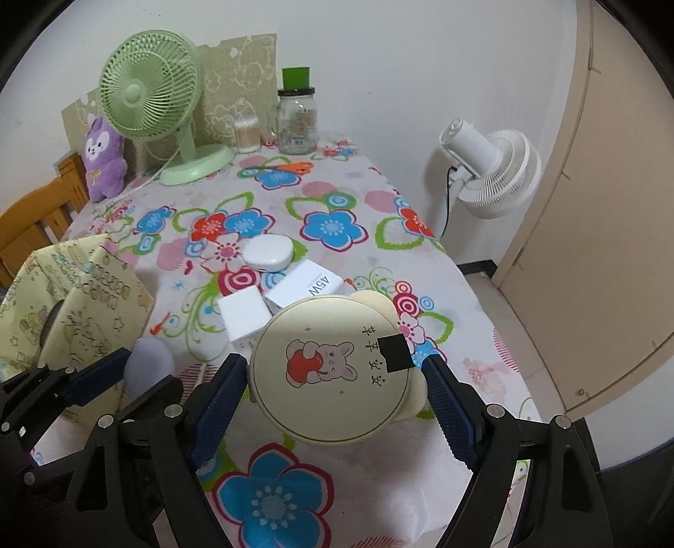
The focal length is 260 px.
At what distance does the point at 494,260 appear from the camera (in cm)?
119.7

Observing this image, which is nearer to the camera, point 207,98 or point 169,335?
point 169,335

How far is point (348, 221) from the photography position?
32.3cm

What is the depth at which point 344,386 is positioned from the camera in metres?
0.106

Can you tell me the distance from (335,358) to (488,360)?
168mm

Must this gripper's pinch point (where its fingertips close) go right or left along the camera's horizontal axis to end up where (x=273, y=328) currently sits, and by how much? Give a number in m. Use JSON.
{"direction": "left", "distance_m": 0.031}

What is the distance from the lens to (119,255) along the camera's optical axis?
0.277m

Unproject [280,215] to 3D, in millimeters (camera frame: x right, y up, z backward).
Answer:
(-71, 96, -327)

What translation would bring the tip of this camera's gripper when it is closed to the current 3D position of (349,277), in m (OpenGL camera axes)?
(0.013, 0.048, -0.130)

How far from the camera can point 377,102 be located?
0.535 metres

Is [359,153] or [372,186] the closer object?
[372,186]

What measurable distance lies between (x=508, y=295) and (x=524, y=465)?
1.263 m

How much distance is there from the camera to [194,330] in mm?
214

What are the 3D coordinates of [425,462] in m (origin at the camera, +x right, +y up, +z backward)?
(0.065, -0.125, -0.148)

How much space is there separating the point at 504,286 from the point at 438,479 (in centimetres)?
131.9

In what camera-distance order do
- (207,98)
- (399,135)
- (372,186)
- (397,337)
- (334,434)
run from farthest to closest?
(399,135) → (207,98) → (372,186) → (397,337) → (334,434)

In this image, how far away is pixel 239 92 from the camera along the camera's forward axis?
44.0cm

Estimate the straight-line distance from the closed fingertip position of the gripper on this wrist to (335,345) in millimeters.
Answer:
16

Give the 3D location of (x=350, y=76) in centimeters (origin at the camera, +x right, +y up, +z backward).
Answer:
(3.8, 51.1, -46.8)

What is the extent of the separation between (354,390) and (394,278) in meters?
0.174

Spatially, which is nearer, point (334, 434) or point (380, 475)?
point (334, 434)

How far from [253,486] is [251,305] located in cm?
14.2

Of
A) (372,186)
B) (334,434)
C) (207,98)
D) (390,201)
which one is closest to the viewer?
(334,434)

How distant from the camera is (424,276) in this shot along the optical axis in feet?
0.868

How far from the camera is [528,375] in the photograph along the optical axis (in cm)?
90.7

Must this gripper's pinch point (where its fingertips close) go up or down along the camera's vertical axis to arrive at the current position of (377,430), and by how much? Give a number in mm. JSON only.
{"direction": "down", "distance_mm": 22}

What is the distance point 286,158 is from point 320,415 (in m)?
0.484
